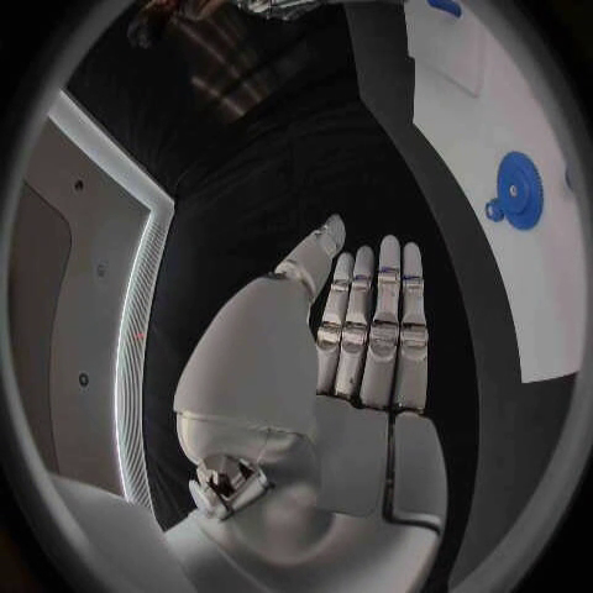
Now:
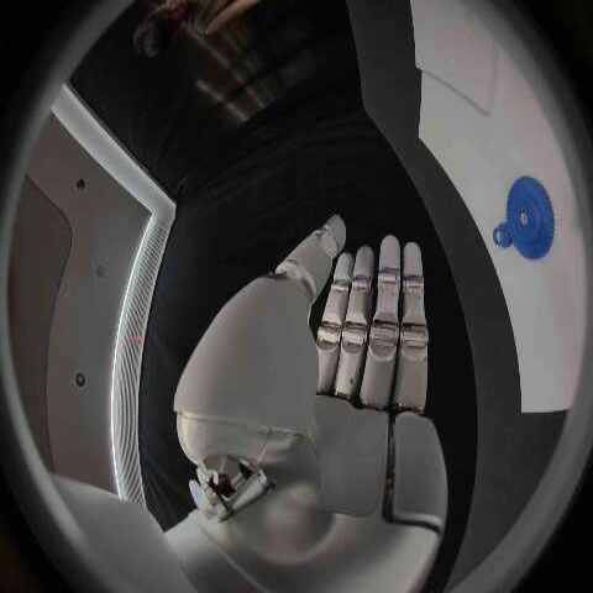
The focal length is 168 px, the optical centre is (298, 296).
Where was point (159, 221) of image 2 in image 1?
[158, 219]
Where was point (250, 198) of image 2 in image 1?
[248, 191]
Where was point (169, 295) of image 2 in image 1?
[171, 292]
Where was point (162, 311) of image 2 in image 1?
[164, 309]
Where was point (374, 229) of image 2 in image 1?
[373, 217]
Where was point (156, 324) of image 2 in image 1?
[158, 321]
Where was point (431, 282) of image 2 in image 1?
[431, 273]
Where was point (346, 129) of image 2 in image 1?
[343, 119]
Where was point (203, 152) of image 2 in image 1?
[200, 148]
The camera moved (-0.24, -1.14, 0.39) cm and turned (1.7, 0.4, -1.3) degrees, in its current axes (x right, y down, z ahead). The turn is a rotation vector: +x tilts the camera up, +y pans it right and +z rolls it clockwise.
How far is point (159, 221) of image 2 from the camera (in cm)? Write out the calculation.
In image 1: (158, 219)
Lens distortion: too large to triangulate
Depth ~ 123.7 cm
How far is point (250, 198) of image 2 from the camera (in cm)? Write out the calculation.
In image 1: (248, 191)
Lens distortion: too large to triangulate
Depth ~ 91.7 cm
